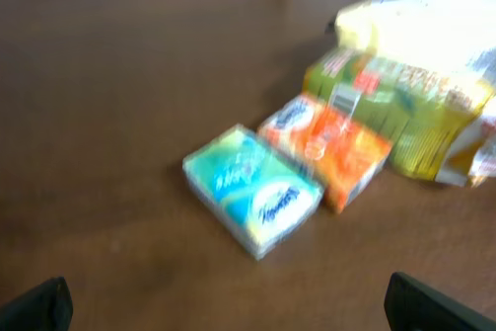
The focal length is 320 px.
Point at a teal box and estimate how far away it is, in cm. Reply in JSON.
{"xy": [261, 197], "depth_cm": 18.9}
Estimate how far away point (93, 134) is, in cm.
27.2
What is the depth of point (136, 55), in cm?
33.7
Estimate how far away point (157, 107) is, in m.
0.287
